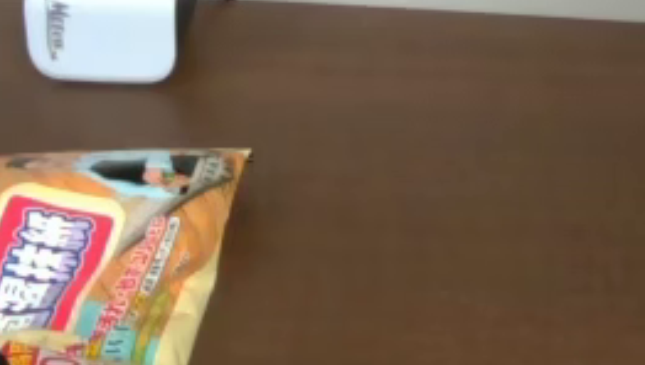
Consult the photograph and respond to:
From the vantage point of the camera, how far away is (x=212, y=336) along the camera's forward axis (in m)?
0.34

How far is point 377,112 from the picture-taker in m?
0.48

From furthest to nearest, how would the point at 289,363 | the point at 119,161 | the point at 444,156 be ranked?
the point at 444,156 → the point at 119,161 → the point at 289,363

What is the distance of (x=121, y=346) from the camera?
29.1 centimetres

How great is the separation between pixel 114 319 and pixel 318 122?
20.4cm

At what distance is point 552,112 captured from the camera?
48.5 centimetres

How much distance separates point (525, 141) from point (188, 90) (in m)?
0.21

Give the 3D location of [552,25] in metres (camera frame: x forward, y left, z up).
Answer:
(0.592, -0.177, 0.120)

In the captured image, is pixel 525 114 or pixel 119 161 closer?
pixel 119 161

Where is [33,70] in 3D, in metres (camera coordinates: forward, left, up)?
(0.519, 0.181, 0.072)

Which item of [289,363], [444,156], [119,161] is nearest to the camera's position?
[289,363]

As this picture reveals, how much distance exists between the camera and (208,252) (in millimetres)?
346

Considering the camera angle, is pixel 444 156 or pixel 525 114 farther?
pixel 525 114

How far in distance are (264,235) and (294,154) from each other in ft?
0.23

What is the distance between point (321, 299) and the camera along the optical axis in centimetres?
35.1

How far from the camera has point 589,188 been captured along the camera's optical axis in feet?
1.37

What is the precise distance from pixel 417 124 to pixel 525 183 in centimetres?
7.9

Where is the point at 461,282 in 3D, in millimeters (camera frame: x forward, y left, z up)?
(359, -63, -44)

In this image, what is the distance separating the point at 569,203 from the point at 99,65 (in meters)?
0.29

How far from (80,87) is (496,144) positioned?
255 millimetres

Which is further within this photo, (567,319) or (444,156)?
(444,156)

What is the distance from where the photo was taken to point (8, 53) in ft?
1.76

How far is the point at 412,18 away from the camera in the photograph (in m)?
0.59
